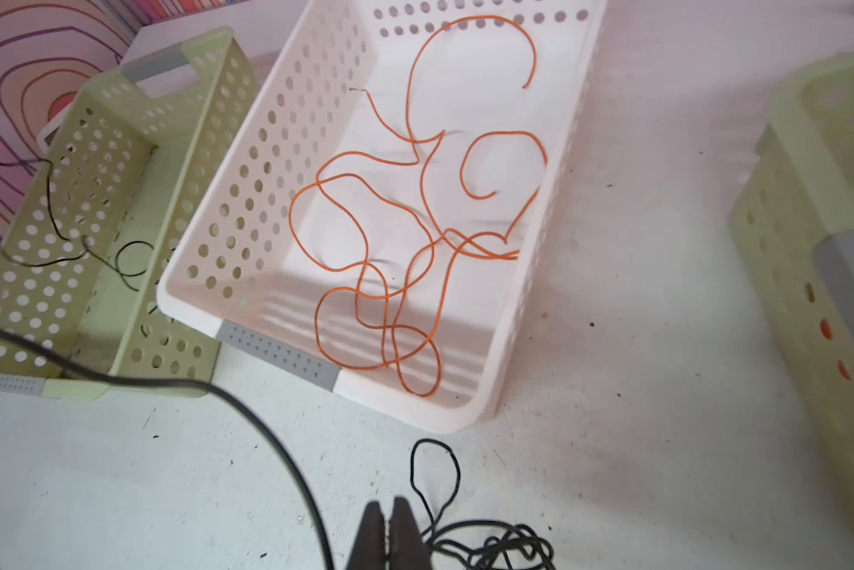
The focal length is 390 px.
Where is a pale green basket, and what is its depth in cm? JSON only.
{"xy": [138, 149], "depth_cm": 45.6}
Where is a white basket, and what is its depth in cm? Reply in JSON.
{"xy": [242, 285], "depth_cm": 29.1}
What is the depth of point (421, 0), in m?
0.310
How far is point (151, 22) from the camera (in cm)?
66.0
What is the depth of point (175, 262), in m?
0.245
